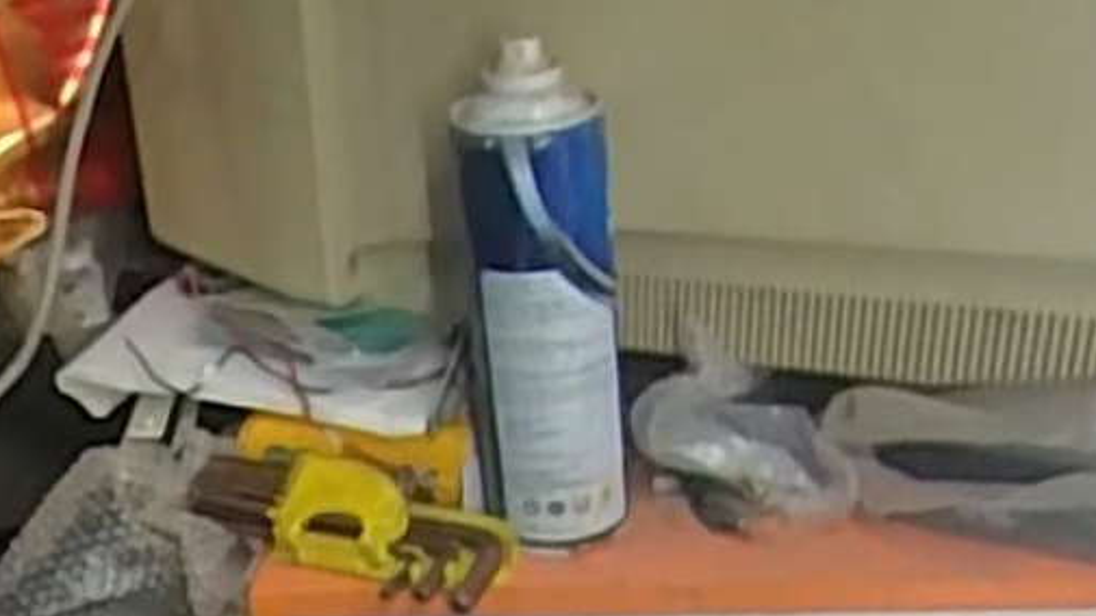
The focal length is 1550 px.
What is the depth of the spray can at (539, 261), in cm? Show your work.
Edge pixels: (523, 35), (564, 545)
True size: about 22.4 cm
Size in the image = sqrt((564 - 523)^2 + (545 - 35)^2) = 512 px
Depth = focal length * true size / size in the image = 1550 * 22.4 / 512 = 67.8 cm
